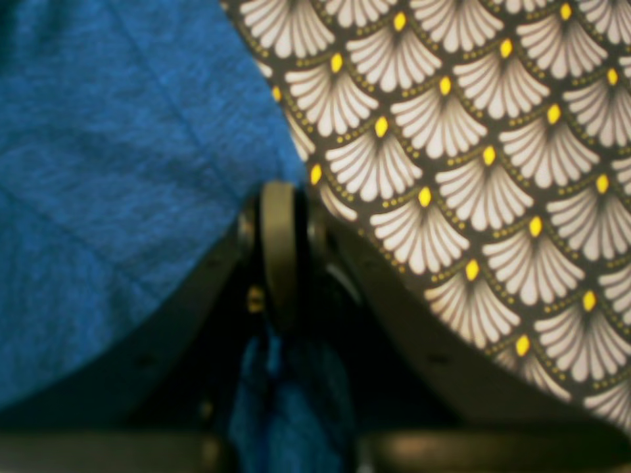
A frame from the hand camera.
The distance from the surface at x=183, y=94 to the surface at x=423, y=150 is 0.081 metres.
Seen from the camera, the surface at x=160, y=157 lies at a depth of 0.114 metres.
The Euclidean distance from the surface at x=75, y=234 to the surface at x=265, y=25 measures 0.092 metres.
